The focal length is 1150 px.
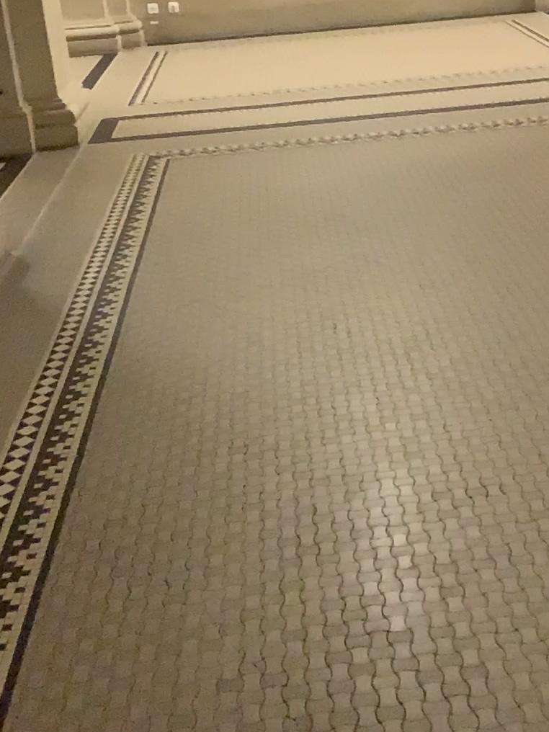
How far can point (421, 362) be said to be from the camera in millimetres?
3281

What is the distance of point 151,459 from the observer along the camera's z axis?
2.94m

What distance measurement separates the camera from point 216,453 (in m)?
2.93

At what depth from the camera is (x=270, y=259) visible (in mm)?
4233

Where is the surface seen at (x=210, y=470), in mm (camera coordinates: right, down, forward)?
(-153, 251, 2859)

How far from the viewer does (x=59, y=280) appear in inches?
166

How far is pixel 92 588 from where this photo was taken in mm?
2450

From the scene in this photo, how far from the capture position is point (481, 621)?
86.5 inches

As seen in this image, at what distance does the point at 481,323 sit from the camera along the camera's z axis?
3.48 meters

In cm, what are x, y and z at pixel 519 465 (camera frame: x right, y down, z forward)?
(58, 23, 271)

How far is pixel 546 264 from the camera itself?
12.8ft

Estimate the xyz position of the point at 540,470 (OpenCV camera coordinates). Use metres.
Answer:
(0.62, 0.24, 2.68)
